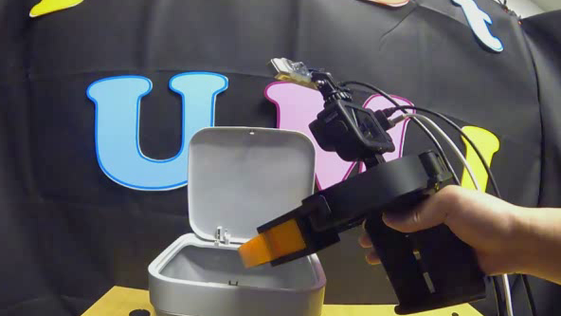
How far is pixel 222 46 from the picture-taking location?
68.0cm

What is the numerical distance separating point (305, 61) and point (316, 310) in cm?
60.7

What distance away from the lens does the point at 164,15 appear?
66.1cm

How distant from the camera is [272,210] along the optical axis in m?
0.48

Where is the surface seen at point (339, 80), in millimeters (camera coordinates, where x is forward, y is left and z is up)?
(699, -142, 216)

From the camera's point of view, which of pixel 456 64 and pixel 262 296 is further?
pixel 456 64

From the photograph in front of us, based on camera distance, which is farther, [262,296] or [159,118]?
[159,118]

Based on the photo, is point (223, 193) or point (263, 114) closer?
point (223, 193)

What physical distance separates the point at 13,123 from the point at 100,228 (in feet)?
1.44

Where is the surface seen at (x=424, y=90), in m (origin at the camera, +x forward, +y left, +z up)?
(0.714, -0.369, 0.219)

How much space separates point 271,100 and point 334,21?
0.993 ft

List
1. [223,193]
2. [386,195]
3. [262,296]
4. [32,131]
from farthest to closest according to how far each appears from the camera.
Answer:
[32,131] > [223,193] > [262,296] > [386,195]

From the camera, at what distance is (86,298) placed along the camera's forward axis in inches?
26.32

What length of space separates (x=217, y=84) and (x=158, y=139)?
0.20 metres

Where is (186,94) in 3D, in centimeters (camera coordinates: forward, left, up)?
(66.7, 20.7, 17.5)

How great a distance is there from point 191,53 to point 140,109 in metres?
0.19

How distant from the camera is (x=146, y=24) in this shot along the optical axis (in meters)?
0.65

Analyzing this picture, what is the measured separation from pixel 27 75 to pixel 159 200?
585 millimetres

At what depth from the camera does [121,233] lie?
0.67 metres

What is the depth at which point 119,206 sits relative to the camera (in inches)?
26.16

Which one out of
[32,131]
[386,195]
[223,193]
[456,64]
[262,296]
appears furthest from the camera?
[456,64]

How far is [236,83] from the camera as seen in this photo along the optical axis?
684 millimetres

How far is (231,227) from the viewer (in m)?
0.47
